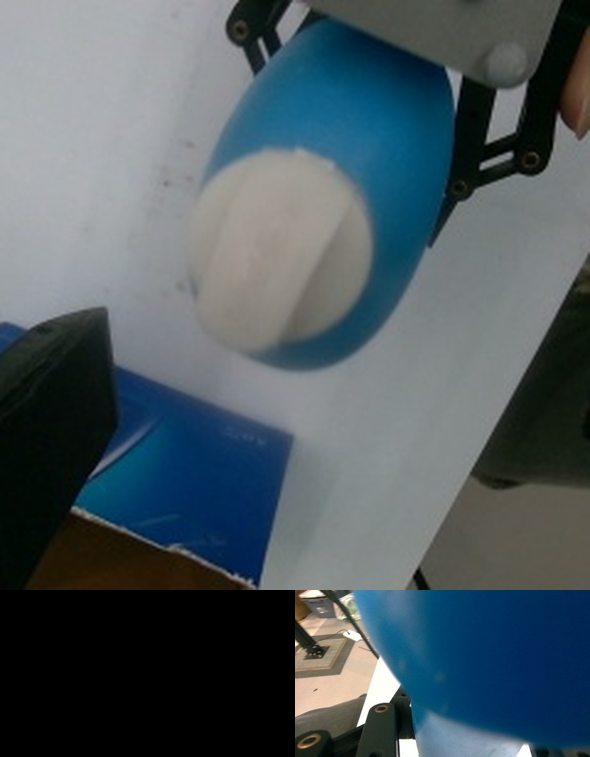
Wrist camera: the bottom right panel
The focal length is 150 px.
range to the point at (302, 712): 115 cm
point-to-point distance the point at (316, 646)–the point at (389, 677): 164 cm
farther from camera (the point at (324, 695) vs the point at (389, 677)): the point at (324, 695)
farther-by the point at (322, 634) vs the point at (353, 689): 55 cm
